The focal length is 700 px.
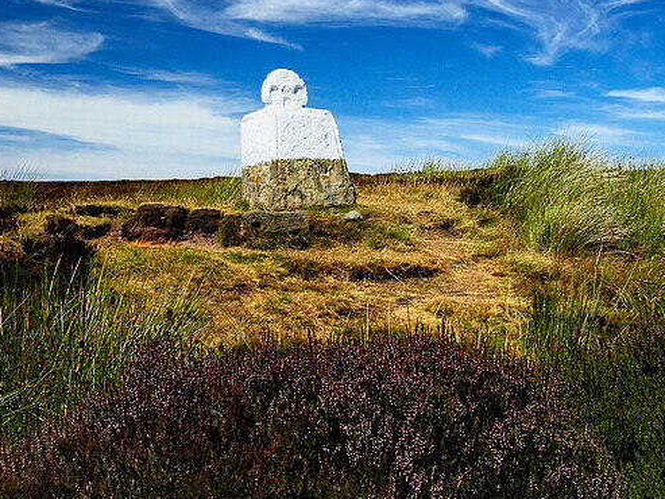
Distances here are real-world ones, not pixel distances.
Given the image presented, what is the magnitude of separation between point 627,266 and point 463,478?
7212 millimetres

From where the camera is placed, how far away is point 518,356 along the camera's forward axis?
14.0 ft

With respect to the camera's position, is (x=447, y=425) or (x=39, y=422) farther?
(x=39, y=422)

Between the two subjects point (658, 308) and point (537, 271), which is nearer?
point (658, 308)

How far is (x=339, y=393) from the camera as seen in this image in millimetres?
2676

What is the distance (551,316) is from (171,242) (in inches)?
271

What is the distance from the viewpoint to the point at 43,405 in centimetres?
377

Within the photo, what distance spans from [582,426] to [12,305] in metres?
3.84

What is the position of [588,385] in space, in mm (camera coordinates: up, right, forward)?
(-656, 1263, 3437)

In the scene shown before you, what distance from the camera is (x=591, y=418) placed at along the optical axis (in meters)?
3.13

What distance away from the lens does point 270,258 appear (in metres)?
9.58

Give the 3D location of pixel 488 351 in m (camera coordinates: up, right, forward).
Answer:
(-0.56, 0.89, 3.96)

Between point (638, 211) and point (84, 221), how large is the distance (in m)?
8.75

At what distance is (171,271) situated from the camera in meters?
8.54

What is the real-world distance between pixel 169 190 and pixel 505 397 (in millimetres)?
14691

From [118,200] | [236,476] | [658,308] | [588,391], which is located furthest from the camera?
[118,200]

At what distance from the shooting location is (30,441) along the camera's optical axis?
2.82m

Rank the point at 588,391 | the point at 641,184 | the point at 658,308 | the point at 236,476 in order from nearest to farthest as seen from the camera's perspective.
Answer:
the point at 236,476, the point at 588,391, the point at 658,308, the point at 641,184

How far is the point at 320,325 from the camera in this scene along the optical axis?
274 inches

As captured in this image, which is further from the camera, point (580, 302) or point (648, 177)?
point (648, 177)

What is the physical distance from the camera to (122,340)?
4.73m

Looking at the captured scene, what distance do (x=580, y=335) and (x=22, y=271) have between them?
508 centimetres

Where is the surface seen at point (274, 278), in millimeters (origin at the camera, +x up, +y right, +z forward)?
(-326, -684, 8650)
